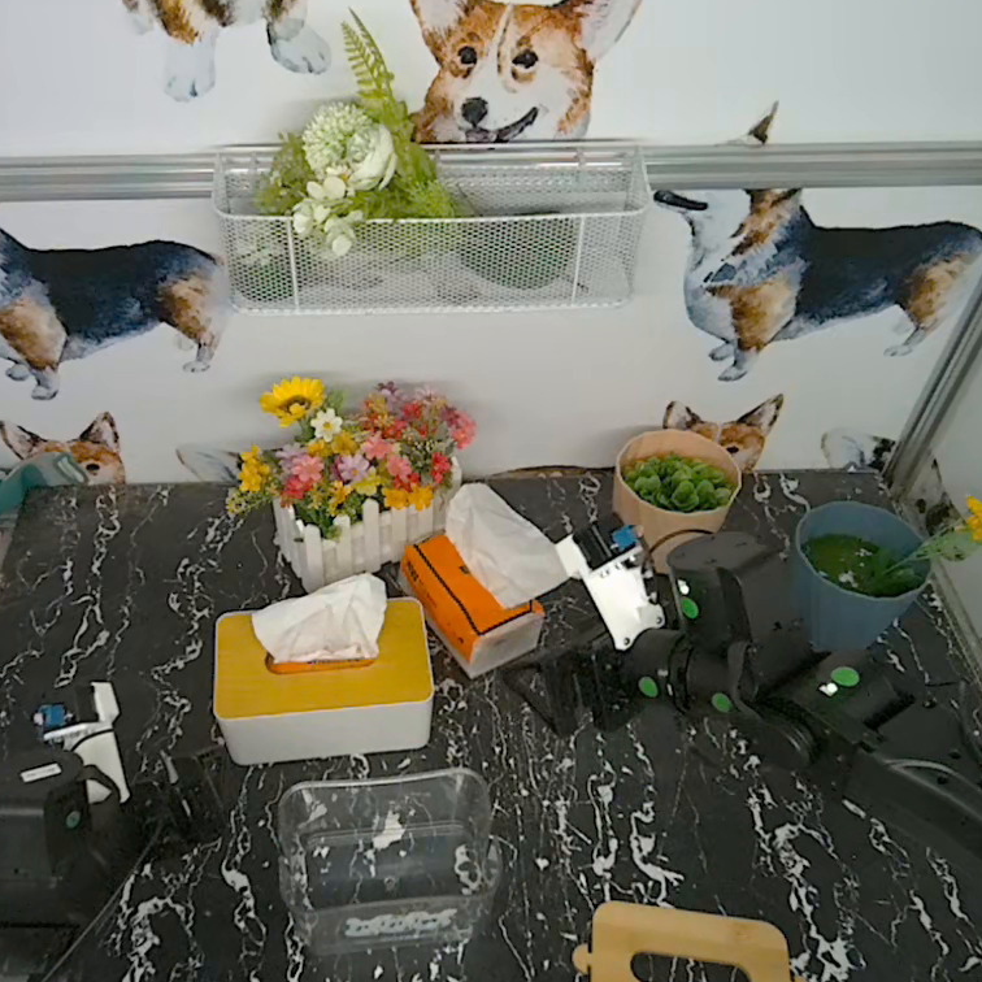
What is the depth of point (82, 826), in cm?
62.0
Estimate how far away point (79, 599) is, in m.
1.131
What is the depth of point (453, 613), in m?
1.035
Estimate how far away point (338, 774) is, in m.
0.980
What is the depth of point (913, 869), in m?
0.913
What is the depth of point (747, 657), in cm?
59.4
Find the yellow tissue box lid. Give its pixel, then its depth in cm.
(403, 668), 96.1 cm
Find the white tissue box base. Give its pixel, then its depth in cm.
(322, 733), 96.4 cm
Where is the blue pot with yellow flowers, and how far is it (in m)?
(856, 570), 1.051 m
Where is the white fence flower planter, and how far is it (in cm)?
(350, 485), 103.5 cm
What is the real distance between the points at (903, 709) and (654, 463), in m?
0.571
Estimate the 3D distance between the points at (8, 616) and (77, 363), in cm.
30.5
